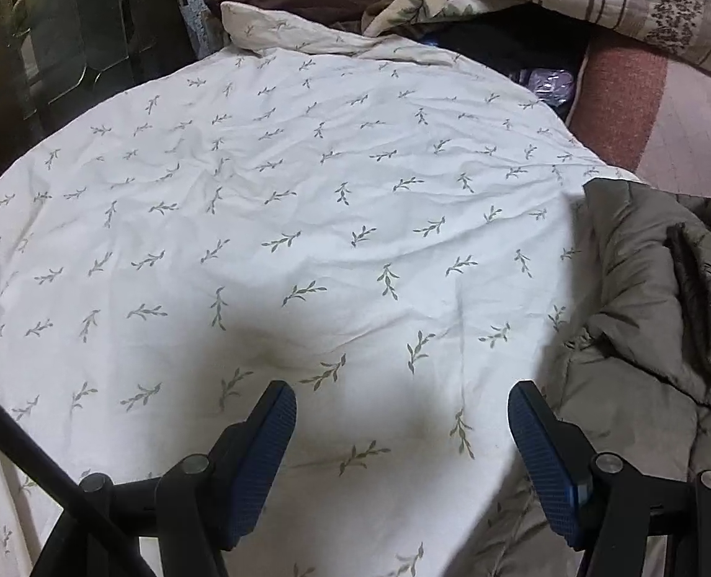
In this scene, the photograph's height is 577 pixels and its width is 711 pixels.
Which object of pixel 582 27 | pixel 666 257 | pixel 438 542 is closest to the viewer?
pixel 438 542

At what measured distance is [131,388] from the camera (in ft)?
0.597

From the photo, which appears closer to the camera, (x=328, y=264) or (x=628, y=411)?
(x=628, y=411)

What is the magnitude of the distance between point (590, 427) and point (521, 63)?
502 mm

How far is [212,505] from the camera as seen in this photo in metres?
0.067

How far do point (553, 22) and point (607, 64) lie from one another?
0.112m

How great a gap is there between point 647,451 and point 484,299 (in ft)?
0.457

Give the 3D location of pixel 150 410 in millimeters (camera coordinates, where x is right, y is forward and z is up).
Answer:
(-111, 176, -64)

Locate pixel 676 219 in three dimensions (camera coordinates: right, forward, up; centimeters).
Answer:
(24.2, 21.2, 5.4)

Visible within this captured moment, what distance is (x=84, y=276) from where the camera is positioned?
23.0cm

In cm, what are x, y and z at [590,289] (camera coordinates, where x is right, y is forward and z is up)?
(17.8, 25.3, -0.1)

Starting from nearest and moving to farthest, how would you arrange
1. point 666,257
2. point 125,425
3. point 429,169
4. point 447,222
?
point 125,425
point 666,257
point 447,222
point 429,169

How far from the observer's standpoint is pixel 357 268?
247 mm

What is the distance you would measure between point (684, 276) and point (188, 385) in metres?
0.312

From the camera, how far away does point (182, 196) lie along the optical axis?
0.288m

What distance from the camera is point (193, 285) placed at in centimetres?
23.1

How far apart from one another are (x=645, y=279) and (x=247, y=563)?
0.271 m

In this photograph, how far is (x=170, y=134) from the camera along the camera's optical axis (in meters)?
0.350

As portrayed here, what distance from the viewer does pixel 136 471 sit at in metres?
0.153

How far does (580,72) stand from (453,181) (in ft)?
1.090

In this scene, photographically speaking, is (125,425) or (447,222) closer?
(125,425)

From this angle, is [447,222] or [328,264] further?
[447,222]

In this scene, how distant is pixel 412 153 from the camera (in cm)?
33.5
